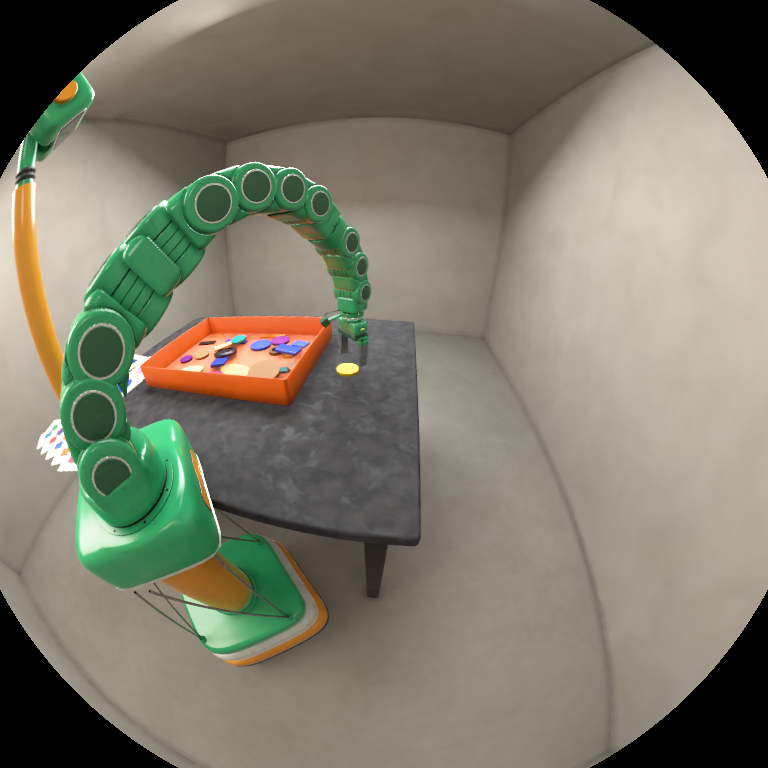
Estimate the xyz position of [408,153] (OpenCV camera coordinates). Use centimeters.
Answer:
(26.1, -246.0, 203.4)

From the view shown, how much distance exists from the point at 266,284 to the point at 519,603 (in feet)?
12.45

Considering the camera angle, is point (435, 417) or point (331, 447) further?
point (435, 417)

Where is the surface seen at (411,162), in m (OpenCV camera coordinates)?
(0.294, -2.364, 2.094)

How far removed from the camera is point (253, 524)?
105.4 centimetres

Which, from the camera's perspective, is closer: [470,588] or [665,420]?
[665,420]

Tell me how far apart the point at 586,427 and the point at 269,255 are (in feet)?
11.57

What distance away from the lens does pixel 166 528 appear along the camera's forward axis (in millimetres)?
245

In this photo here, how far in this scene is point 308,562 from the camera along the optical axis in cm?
93.8

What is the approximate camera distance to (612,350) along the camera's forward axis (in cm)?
96.3

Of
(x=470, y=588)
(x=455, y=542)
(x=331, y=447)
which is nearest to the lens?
(x=331, y=447)

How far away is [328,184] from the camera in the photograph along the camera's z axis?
2282 millimetres

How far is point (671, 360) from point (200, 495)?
4.896 ft

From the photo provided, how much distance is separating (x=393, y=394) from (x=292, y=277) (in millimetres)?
2789

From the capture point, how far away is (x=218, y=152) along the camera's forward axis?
182.9cm

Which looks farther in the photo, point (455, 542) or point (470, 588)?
point (455, 542)

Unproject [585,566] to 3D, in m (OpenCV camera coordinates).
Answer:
(1.032, 0.935, 0.827)

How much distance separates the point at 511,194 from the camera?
2041 millimetres

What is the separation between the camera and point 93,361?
0.548 ft

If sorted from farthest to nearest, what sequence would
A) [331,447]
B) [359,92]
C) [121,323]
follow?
[359,92], [331,447], [121,323]

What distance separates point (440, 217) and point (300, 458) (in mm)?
2843

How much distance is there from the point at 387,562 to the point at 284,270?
124.07 inches

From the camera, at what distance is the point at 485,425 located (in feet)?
5.80
